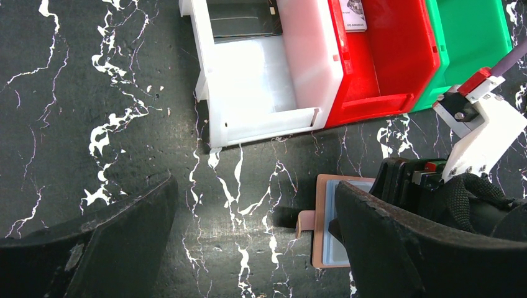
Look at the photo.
Would the white bin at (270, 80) remain out ahead of the end effector after it moves 11 centimetres forward? (yes/no) yes
Relative to my gripper, is the white bin on the left or the right? Answer in a sentence. With respect to the fingers, the white bin is located on the right.
